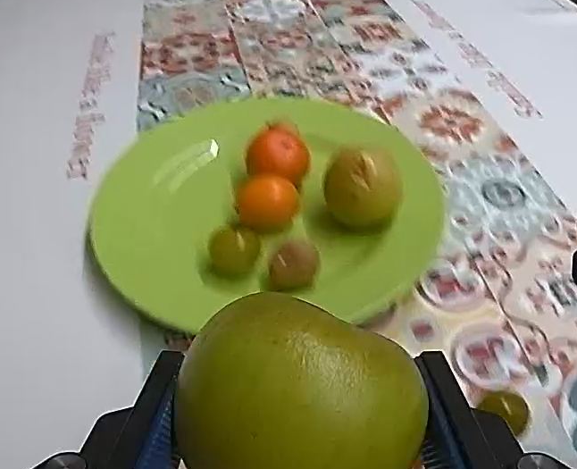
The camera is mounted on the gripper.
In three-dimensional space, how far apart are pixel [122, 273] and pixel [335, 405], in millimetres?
228 millimetres.
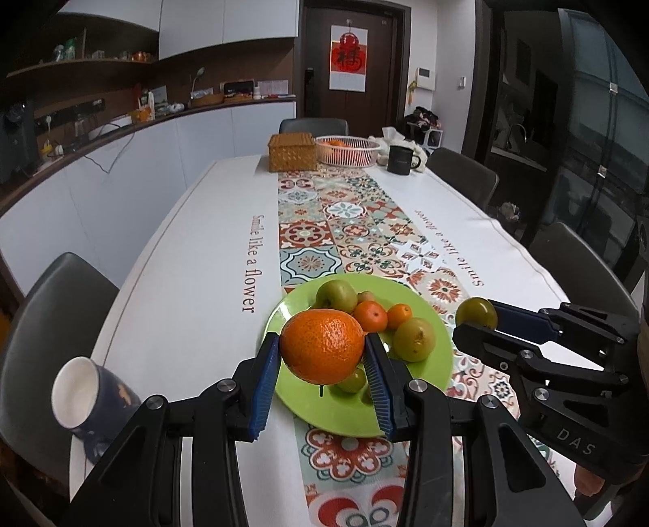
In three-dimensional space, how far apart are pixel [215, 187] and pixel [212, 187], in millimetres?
16 millimetres.
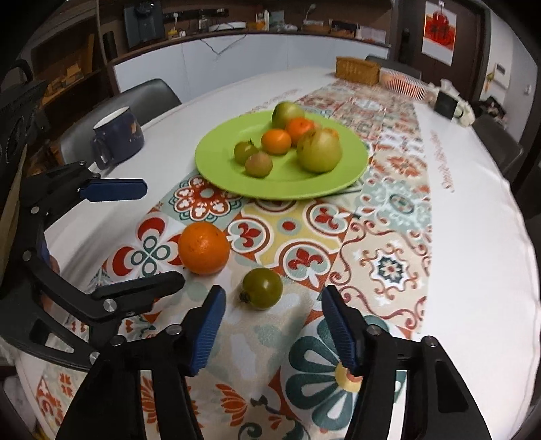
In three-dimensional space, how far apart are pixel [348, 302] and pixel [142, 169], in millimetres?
320 millimetres.
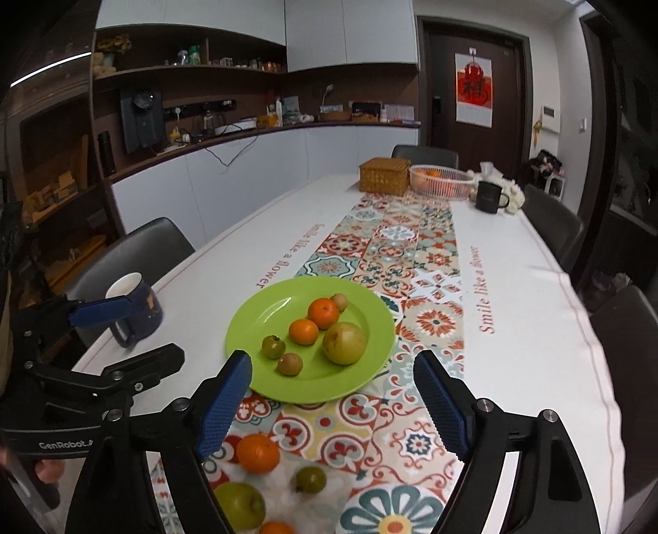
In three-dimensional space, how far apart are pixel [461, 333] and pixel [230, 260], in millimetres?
456 millimetres.
